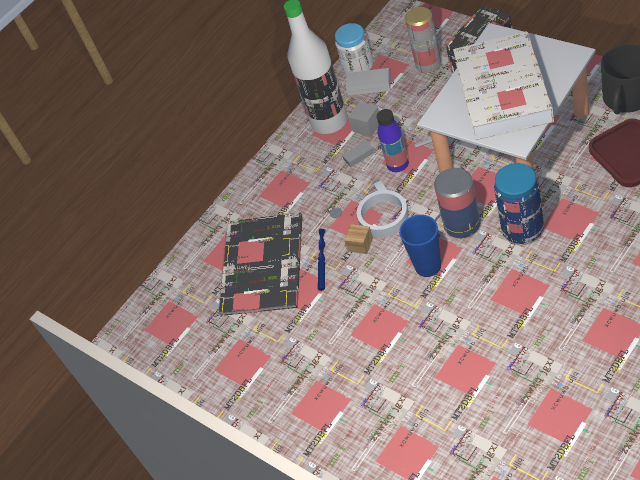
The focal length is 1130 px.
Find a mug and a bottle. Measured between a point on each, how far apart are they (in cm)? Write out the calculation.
Mug: pixel (621, 68), depth: about 211.6 cm
Bottle: pixel (314, 74), depth: about 210.3 cm
Difference in the image plane: about 57.5 cm
Depth difference = 211.6 - 210.3 = 1.3 cm
Total distance = sqrt(difference in the image plane^2 + depth difference^2) = sqrt(57.5^2 + 1.3^2) = 57.5 cm
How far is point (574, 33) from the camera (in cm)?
330.8
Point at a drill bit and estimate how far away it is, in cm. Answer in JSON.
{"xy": [321, 261], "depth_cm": 202.2}
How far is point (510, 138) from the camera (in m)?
1.92
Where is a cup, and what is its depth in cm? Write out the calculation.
Position in the image: (422, 244)
Opposite edges: (417, 215), (422, 276)
Size in pixels = sqrt((422 - 417)^2 + (276 - 215)^2) = 61 px
True size: about 11.0 cm
Depth = focal length * true size / size in pixels = 1130 * 11.0 / 61 = 203.8 cm
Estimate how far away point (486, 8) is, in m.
2.23
